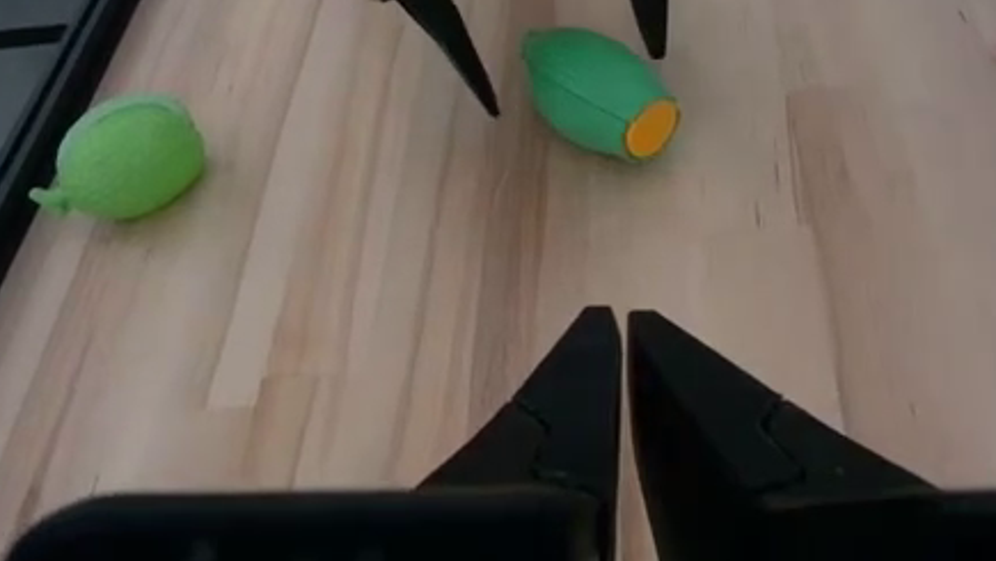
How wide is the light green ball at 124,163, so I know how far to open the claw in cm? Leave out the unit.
7.0
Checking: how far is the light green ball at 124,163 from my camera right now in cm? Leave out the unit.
34.9
